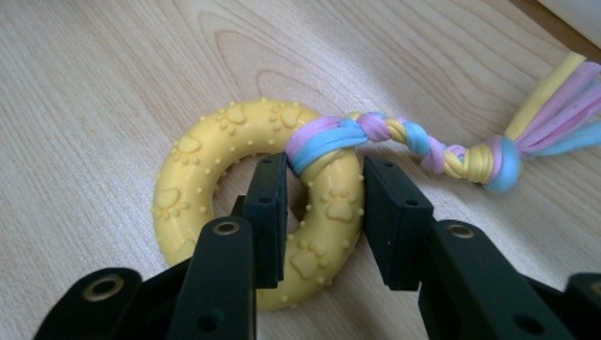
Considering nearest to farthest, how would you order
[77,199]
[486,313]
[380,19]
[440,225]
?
[486,313] → [440,225] → [77,199] → [380,19]

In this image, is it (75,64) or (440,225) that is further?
(75,64)

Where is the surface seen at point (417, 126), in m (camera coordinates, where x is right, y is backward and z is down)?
(0.034, -0.088, -0.012)

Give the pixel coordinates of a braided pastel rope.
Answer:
(427, 146)

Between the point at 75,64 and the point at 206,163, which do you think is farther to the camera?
the point at 75,64

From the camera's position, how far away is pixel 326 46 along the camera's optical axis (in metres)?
0.13

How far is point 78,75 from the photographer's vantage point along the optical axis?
134 millimetres

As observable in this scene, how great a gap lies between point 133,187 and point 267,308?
0.07m

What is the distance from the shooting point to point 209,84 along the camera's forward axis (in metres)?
0.13

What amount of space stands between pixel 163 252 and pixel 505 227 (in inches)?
4.41

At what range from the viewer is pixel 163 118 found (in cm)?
12.6

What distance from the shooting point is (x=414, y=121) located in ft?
0.40

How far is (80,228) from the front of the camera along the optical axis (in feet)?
0.37

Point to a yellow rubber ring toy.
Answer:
[206, 176]

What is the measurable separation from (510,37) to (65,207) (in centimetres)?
19.4

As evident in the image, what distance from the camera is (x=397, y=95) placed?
125mm

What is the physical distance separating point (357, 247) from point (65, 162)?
0.12 meters

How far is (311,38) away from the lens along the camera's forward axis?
0.14 metres

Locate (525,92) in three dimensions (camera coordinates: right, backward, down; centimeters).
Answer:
(9.1, -12.3, -3.1)
